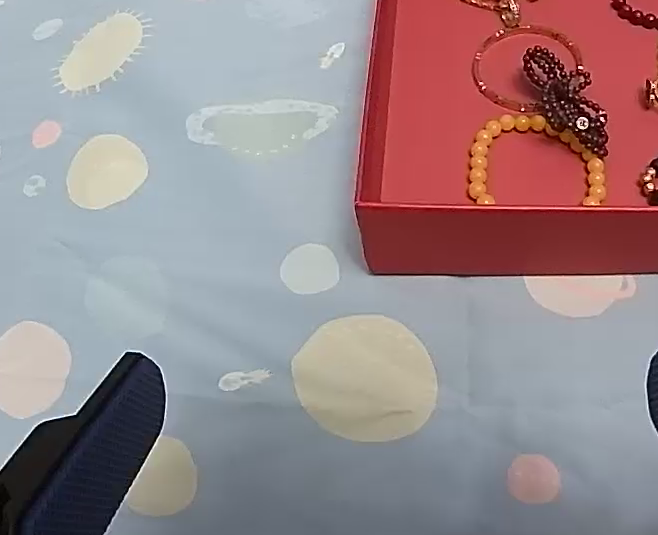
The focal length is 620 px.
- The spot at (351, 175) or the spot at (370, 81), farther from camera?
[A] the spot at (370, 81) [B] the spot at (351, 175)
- B
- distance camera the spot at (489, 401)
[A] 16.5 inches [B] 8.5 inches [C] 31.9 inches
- B
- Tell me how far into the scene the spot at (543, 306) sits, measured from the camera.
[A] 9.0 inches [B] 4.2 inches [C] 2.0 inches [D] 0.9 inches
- A
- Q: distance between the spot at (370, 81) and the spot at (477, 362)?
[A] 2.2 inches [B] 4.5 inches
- B
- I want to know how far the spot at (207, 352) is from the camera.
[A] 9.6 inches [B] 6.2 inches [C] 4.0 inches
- A
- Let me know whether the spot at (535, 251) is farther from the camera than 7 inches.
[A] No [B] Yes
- B
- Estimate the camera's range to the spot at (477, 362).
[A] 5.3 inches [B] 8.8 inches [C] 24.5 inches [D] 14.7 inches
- B
